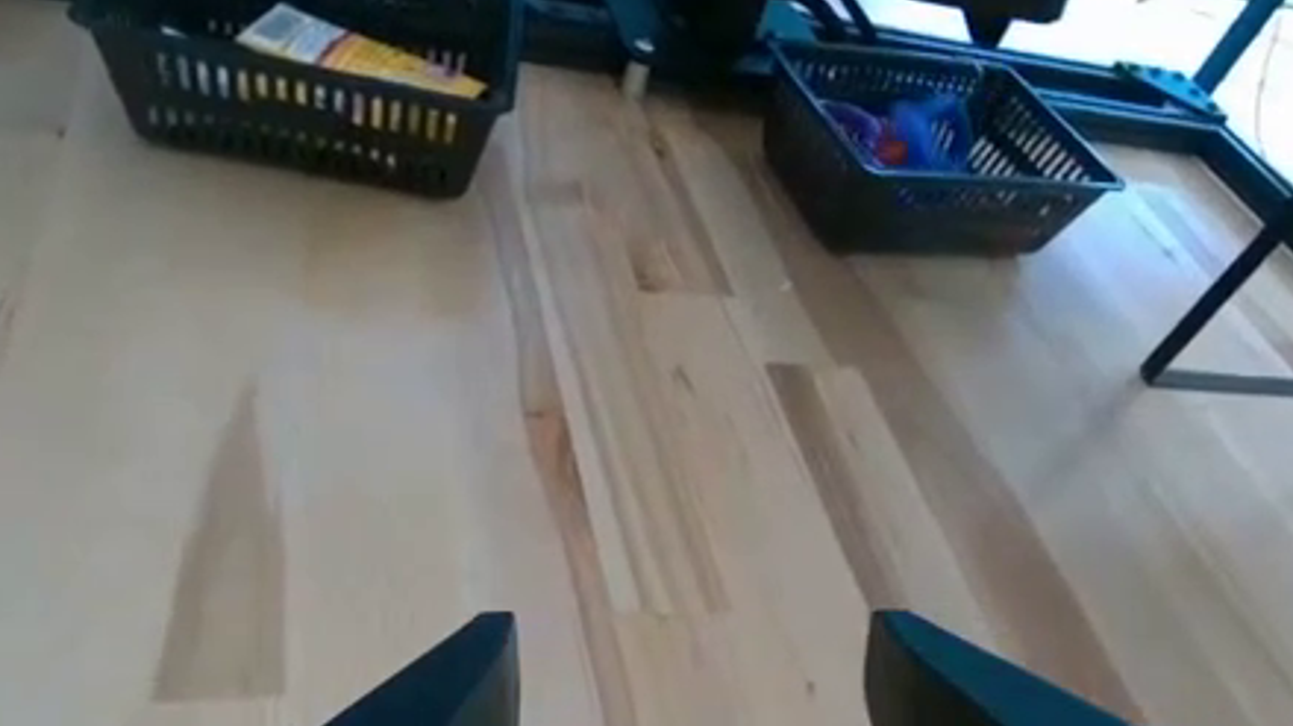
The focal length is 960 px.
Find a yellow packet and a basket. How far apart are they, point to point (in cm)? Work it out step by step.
Yellow packet: pixel (318, 36), depth ~ 39.9 cm
Basket: pixel (213, 98), depth ~ 35.8 cm
Offset across the image ~ 5.0 cm
Depth offset = 39.9 - 35.8 = 4.1 cm
Total distance = sqrt(offset across the image**2 + depth offset**2) = sqrt(5.0**2 + 4.1**2) = 6.5 cm
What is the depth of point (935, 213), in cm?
44.2
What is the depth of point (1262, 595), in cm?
37.2
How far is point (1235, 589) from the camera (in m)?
0.370
